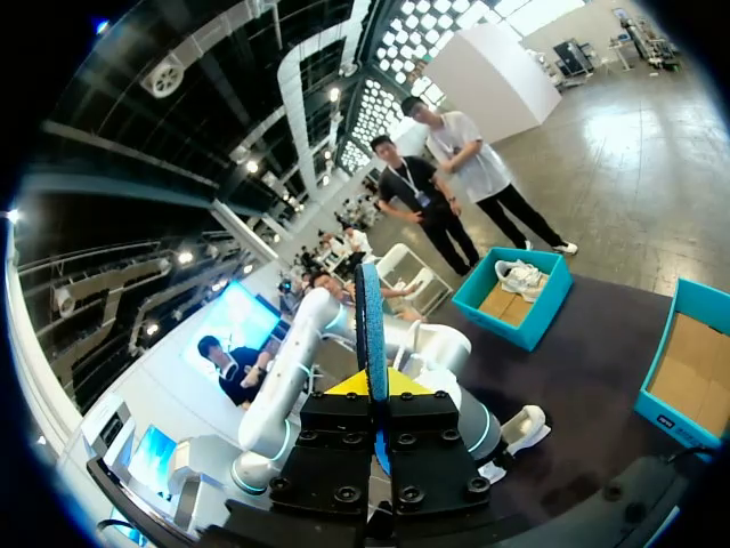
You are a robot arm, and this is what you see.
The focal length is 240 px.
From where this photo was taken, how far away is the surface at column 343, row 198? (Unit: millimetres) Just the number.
6438
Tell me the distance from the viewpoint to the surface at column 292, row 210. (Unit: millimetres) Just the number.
6278
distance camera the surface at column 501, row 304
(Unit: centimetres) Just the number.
87.7
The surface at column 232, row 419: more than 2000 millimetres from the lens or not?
yes
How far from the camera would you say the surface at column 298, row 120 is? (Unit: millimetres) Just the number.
4121
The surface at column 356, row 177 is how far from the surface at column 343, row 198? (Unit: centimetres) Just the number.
69.9
